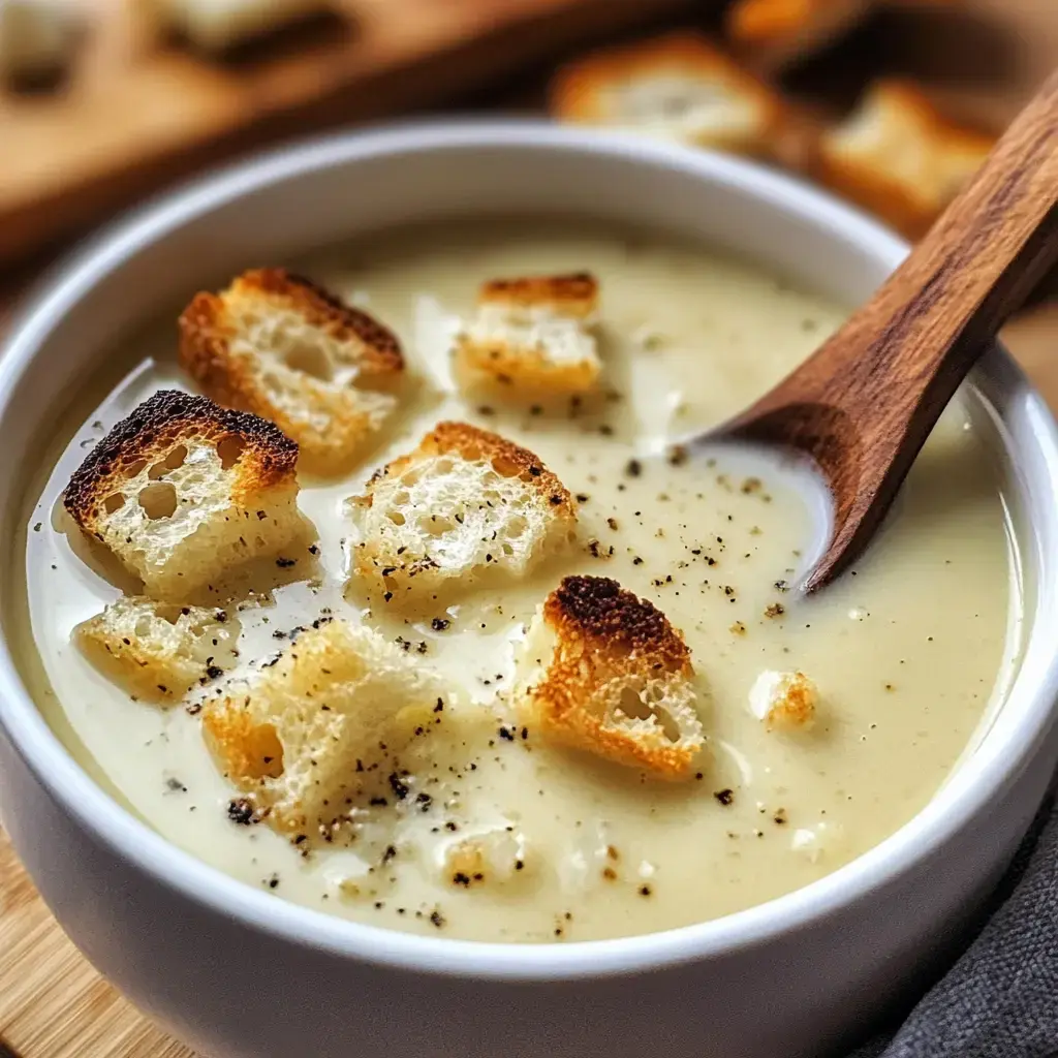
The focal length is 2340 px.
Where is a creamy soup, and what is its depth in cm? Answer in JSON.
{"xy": [630, 532], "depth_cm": 30.3}
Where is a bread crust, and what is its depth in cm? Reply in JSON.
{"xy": [163, 438], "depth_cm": 29.3}
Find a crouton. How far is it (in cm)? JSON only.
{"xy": [322, 725], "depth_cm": 26.9}
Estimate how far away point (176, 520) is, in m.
0.286
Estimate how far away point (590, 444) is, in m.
0.316
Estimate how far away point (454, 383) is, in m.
0.324
